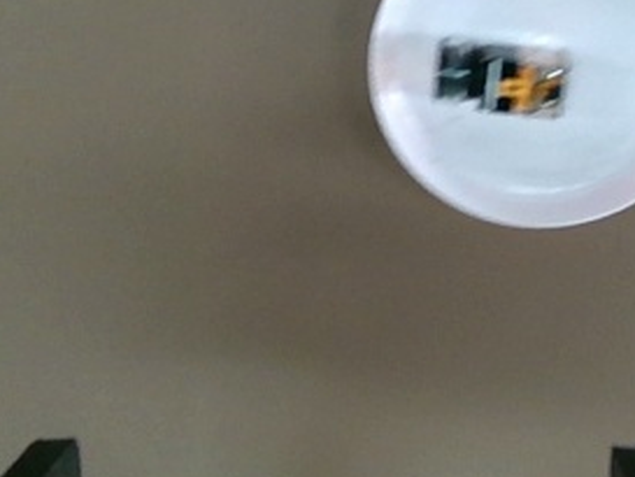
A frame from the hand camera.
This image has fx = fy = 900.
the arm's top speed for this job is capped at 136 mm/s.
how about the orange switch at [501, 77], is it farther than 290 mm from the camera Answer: Yep.
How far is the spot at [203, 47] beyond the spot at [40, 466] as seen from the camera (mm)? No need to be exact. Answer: 345 mm.
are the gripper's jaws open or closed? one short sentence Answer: the gripper is open.
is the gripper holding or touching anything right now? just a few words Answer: nothing, it's empty
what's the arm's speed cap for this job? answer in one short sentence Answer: the speed cap is 136 mm/s.
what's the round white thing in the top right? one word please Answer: plate
